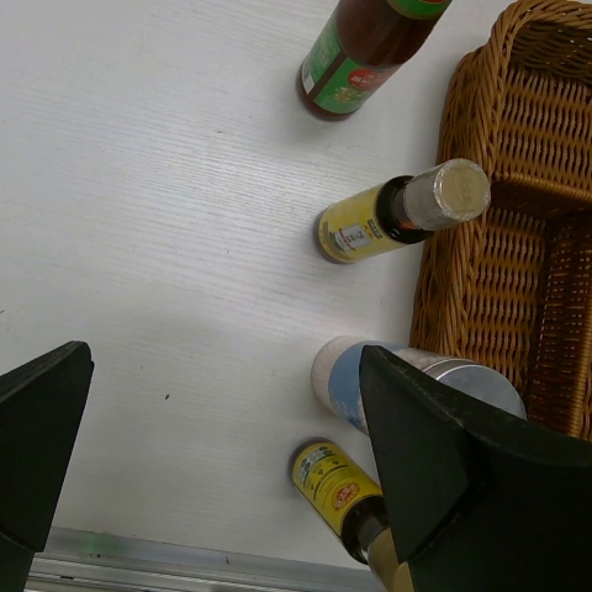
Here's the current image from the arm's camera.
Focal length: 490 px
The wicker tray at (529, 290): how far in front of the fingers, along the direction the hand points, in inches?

roughly 6.5 inches

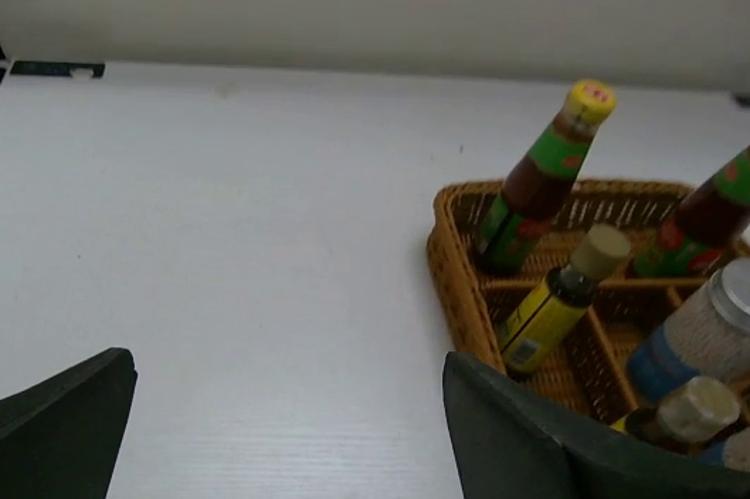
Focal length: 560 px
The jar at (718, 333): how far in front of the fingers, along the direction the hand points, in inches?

roughly 5.1 inches

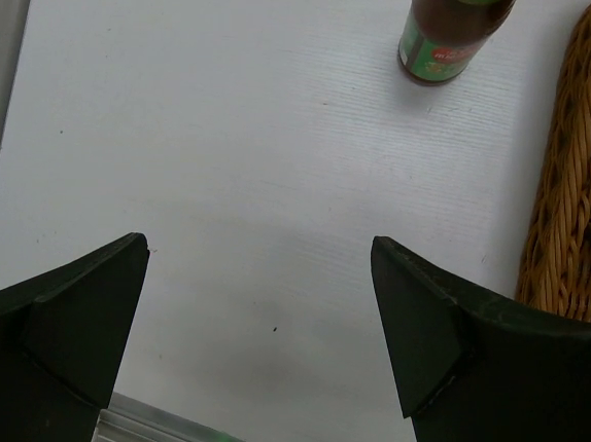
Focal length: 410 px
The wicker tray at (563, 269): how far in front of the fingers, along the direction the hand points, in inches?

roughly 1.6 inches

